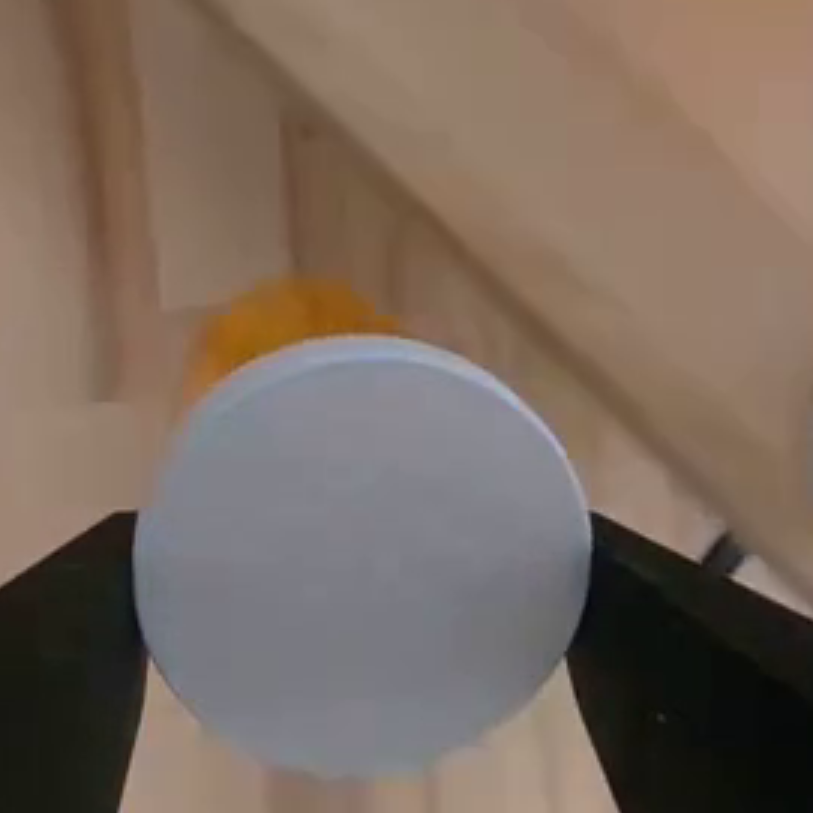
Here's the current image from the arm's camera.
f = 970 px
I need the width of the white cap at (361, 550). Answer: 4.2 centimeters
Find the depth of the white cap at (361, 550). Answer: 8.8 centimeters
